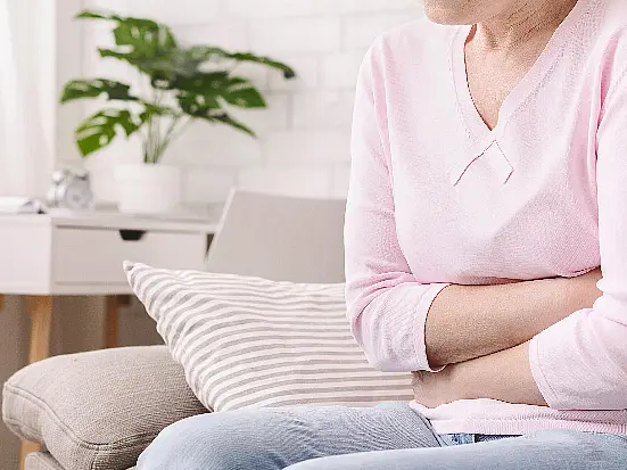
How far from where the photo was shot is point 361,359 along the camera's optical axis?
5.35ft

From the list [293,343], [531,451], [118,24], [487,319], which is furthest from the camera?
[118,24]

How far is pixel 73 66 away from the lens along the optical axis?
3282 mm

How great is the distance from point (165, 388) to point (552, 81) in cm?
76

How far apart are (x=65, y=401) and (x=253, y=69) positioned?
156cm

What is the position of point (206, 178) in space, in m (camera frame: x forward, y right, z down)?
(3.18, -0.28, -0.15)

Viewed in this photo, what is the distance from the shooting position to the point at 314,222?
7.65ft

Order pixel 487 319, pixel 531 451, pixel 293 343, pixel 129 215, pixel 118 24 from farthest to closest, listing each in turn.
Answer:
pixel 118 24
pixel 129 215
pixel 293 343
pixel 487 319
pixel 531 451

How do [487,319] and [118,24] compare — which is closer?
[487,319]

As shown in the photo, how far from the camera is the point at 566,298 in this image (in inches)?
45.8

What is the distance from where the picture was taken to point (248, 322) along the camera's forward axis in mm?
1668

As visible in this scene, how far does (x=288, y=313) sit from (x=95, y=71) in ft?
5.88

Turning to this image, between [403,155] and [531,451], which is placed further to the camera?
[403,155]

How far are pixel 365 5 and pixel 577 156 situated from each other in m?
1.92

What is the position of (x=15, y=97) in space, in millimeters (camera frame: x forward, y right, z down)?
(3006, -722, -333)

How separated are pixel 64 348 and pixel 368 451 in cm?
210

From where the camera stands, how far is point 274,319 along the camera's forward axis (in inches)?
66.6

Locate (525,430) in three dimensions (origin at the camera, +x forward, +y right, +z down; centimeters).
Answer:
(115, 20, 19)

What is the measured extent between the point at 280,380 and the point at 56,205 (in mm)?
1135

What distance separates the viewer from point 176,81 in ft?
9.72

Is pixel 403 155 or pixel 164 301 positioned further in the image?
pixel 164 301

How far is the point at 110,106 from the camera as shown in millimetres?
3325

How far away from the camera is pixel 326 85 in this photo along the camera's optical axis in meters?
3.05
